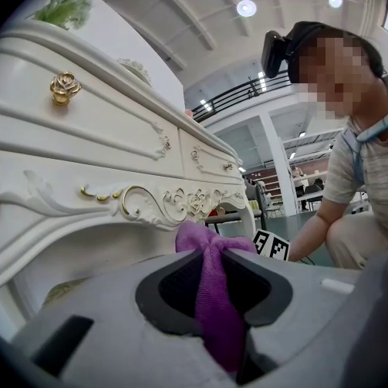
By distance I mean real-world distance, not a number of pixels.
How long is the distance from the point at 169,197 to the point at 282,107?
3.257m

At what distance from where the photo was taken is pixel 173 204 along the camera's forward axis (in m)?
0.178

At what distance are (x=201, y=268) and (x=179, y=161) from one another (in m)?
0.185

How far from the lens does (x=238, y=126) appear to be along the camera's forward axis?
263.2 cm

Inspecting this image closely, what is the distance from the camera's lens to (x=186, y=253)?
0.099m

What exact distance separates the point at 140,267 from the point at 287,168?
8.990 ft

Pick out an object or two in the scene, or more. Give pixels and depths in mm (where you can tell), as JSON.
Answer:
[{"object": "crouching person", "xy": [373, 191]}, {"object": "dressing table", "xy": [80, 152]}, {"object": "cloth", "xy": [199, 238], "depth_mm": 120}]

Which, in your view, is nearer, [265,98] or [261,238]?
[261,238]

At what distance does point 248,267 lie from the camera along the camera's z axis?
0.067m

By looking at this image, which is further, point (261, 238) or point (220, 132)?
point (220, 132)

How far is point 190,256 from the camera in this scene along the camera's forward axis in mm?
96

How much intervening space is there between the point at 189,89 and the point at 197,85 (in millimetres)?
376

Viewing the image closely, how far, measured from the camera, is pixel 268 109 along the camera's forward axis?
1.990m

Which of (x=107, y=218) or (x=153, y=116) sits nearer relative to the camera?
(x=107, y=218)

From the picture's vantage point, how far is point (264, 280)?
0.050 metres

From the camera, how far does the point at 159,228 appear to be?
0.528 ft

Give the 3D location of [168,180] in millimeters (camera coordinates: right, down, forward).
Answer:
(-41, -21, 186)

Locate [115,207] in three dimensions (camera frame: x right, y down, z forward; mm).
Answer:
(-80, 13, 109)
